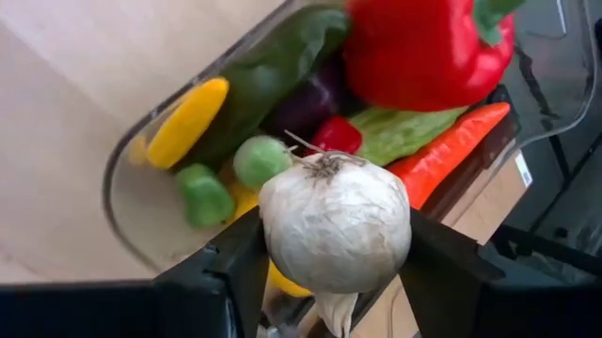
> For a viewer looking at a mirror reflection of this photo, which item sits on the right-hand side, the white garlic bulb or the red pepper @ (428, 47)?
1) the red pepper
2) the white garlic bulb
2
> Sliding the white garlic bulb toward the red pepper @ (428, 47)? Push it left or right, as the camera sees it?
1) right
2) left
1
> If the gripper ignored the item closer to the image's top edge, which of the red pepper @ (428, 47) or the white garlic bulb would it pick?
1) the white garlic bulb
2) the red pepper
1
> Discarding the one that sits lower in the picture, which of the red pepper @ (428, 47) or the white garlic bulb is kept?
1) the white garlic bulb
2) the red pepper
2
